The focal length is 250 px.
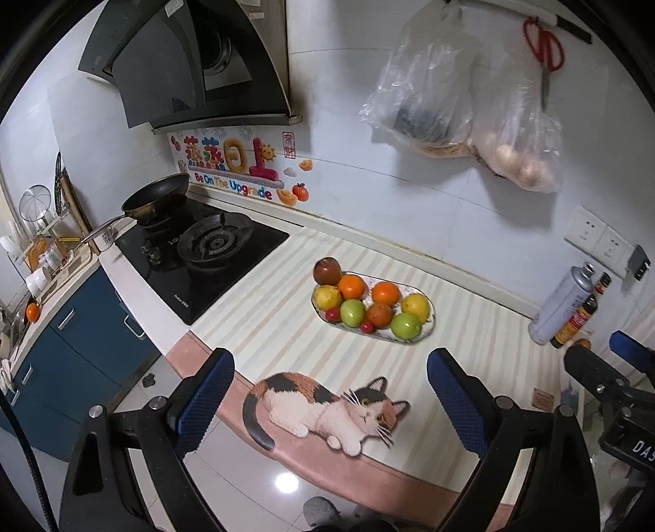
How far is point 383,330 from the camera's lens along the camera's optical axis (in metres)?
0.516

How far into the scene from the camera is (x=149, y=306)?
0.566 meters

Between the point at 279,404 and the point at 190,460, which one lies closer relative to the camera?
the point at 279,404

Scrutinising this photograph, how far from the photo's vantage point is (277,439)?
369 millimetres

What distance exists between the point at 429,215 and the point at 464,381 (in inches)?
21.29

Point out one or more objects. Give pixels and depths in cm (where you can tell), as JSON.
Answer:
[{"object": "oval plate", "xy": [428, 325], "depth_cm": 50.6}, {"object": "cat-shaped mat", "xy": [328, 409], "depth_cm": 41.1}, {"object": "gas hob", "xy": [205, 250], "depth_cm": 68.5}, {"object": "pan", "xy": [156, 199]}, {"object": "dark red apple", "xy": [326, 271], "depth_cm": 54.7}]

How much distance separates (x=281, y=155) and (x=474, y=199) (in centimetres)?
53.5

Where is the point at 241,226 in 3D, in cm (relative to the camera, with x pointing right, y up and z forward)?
(-27.1, 16.0, 73.3)

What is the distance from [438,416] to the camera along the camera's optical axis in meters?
0.388

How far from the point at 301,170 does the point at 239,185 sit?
1.048ft

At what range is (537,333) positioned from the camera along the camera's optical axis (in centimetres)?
46.1

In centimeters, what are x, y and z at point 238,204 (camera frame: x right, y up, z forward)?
(-35.2, 28.8, 90.2)

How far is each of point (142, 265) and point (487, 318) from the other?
1.053m

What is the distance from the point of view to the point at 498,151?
292mm

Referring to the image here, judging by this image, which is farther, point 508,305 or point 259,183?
point 259,183

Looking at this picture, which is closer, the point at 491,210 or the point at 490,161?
the point at 490,161

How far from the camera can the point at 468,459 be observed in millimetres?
318

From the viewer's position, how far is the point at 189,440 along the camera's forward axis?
6.5cm
